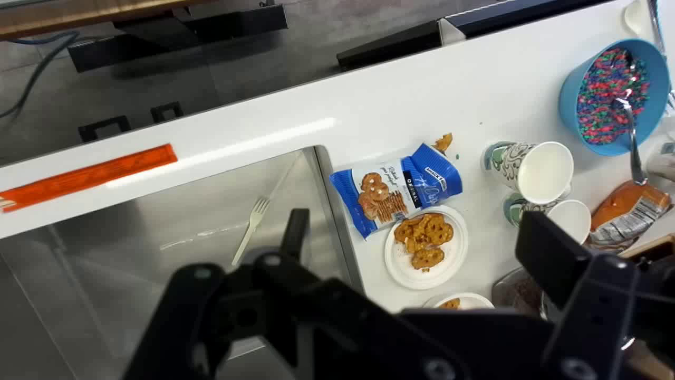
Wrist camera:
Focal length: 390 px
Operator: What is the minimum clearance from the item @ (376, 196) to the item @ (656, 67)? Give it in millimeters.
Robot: 219
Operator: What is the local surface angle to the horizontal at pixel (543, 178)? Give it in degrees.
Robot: 3
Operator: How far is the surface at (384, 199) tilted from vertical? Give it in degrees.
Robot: 67
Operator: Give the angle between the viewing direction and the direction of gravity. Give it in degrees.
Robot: 20
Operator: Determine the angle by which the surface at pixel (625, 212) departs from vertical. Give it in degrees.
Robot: 13
